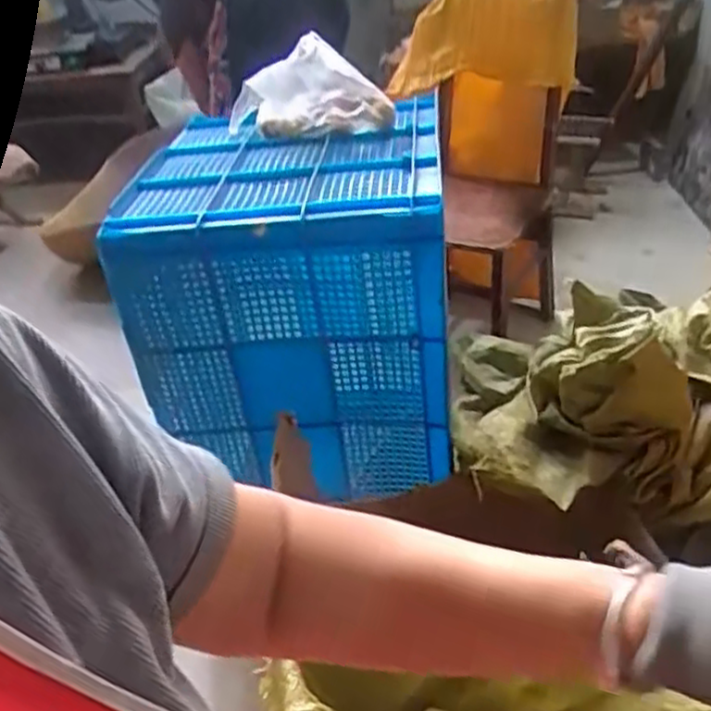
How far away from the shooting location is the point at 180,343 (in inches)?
42.18

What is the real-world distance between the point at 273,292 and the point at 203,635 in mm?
679

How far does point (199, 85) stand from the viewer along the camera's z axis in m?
2.060

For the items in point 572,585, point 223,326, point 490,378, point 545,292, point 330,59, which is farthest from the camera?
point 545,292

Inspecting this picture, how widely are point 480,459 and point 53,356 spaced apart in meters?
0.825

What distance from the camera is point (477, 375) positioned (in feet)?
4.755

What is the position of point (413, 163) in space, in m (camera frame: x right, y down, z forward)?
(0.082, -0.272, 1.020)

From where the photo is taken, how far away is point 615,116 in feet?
7.572

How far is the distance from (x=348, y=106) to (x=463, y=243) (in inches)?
18.84

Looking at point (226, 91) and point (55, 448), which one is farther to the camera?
point (226, 91)

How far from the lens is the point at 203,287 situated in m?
1.027

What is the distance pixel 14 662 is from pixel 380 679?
887mm

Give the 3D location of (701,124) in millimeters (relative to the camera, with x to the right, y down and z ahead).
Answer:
(1197, -800, 2489)

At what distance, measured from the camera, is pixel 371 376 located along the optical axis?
1116 millimetres

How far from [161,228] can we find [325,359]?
0.306 m

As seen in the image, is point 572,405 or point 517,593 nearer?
point 517,593

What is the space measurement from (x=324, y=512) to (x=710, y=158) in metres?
2.388

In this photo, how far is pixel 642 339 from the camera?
3.160 feet

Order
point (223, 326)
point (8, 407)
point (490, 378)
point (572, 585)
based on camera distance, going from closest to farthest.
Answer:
point (8, 407), point (572, 585), point (223, 326), point (490, 378)

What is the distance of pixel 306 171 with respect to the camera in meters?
1.099

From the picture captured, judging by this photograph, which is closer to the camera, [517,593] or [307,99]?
[517,593]

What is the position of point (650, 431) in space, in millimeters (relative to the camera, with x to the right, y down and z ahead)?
(448, 116, 1091)

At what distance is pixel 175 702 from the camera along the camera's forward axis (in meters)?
0.271
